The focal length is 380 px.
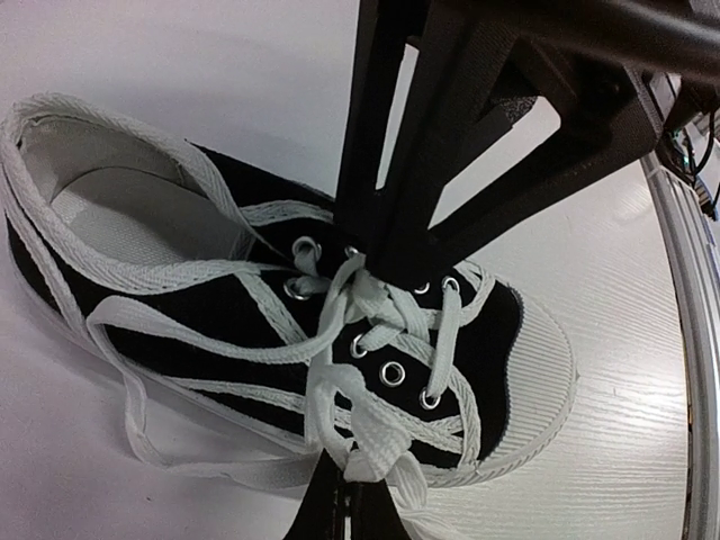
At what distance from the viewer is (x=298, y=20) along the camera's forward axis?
270 mm

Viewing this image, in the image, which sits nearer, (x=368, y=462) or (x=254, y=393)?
(x=368, y=462)

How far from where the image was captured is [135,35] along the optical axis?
220mm

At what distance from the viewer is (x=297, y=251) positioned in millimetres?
110

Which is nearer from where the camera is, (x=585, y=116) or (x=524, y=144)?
(x=585, y=116)

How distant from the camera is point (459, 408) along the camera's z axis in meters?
0.123

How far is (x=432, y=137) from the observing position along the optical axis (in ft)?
0.228

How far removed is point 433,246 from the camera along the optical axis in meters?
0.088

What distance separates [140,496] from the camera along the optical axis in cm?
11.5

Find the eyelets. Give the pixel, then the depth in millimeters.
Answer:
[392,372], 120 millimeters

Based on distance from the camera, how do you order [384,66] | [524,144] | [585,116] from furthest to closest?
[524,144]
[384,66]
[585,116]

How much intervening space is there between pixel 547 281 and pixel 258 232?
184 millimetres

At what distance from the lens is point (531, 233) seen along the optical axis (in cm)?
22.9

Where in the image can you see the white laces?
[325, 342]

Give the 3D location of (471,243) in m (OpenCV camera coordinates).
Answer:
(0.029, -0.005, 0.089)

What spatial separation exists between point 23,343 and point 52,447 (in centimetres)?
4.7

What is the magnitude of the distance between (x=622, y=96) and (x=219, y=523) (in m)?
0.184

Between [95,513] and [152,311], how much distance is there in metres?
0.102

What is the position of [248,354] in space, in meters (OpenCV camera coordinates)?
(-0.026, 0.024, 0.096)
